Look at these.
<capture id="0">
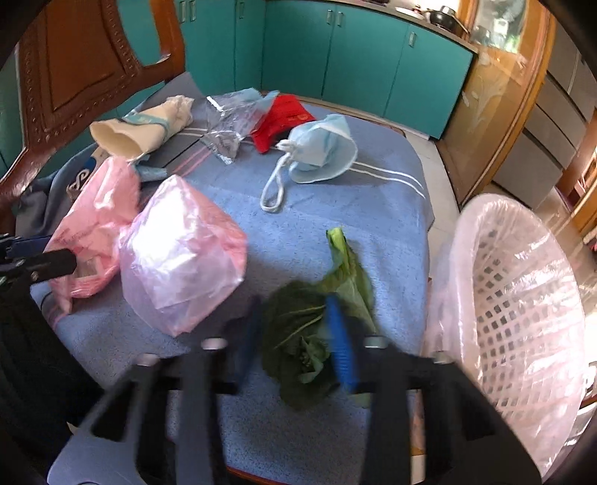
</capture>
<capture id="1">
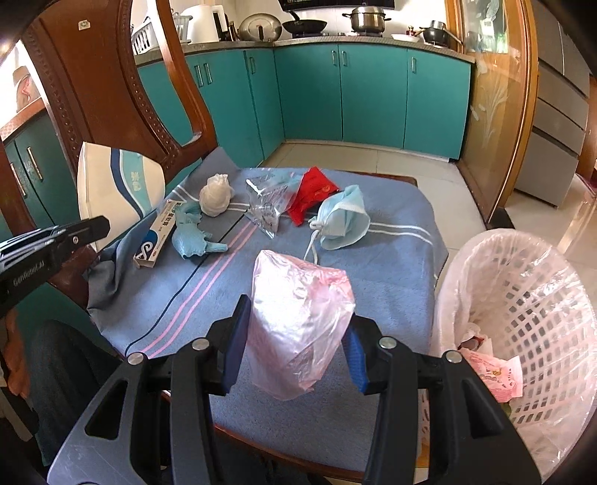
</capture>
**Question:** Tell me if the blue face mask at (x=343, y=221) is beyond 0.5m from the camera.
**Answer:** no

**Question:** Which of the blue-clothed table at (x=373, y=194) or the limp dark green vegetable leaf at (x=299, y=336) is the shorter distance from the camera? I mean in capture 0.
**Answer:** limp dark green vegetable leaf

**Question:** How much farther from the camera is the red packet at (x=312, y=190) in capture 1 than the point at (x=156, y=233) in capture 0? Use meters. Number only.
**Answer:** 0.217

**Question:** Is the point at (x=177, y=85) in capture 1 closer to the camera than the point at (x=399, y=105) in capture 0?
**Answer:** yes

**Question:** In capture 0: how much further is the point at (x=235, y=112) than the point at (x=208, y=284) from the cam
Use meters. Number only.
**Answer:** 0.114

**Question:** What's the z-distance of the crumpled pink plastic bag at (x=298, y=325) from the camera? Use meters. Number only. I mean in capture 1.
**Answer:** 0.090

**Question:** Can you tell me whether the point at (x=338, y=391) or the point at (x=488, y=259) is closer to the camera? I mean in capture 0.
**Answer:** point at (x=338, y=391)

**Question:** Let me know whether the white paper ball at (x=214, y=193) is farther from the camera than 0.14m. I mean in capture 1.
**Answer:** yes

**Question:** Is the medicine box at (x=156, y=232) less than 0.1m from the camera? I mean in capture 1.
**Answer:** no

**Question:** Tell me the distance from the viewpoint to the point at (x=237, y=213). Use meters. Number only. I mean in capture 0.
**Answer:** 0.172

